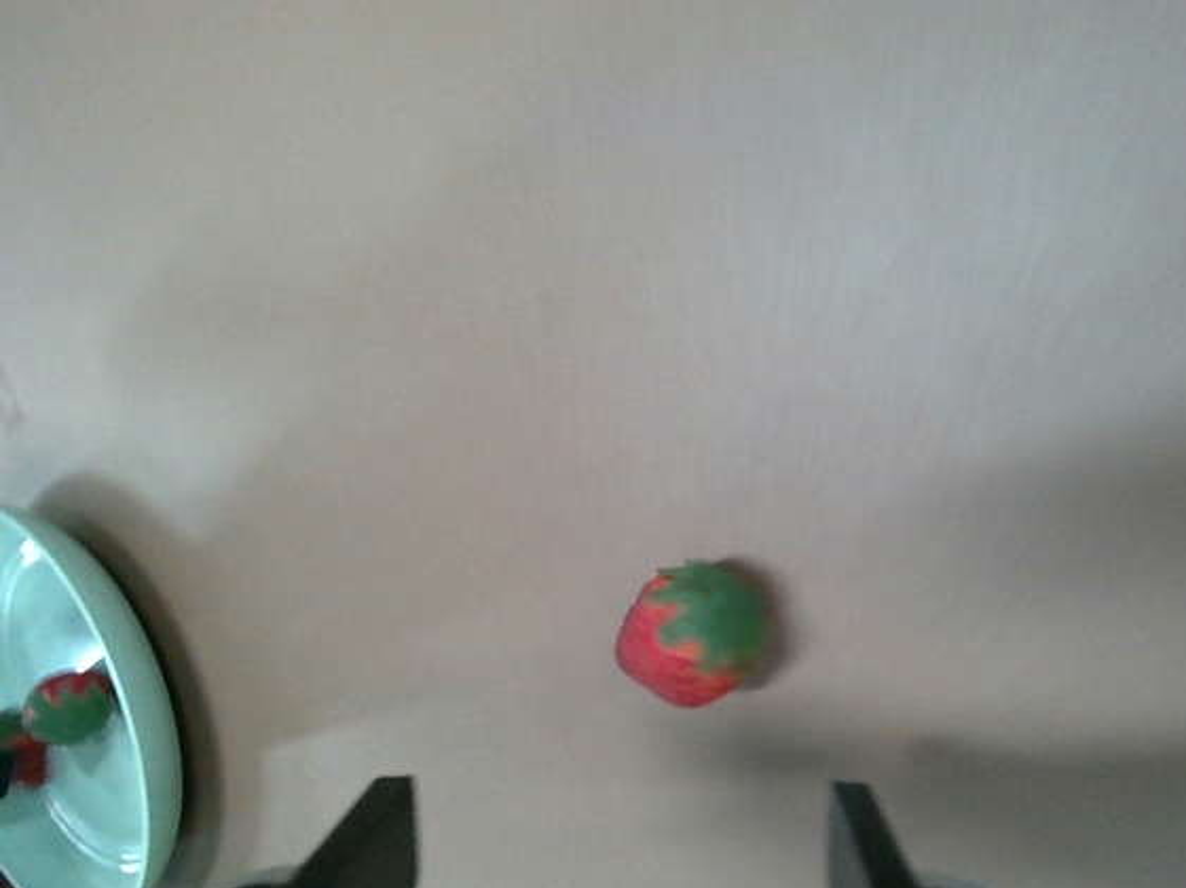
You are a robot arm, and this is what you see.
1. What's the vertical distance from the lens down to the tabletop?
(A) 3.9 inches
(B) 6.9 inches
(B) 6.9 inches
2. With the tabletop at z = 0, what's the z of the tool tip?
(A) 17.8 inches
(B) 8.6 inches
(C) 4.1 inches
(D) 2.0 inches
(D) 2.0 inches
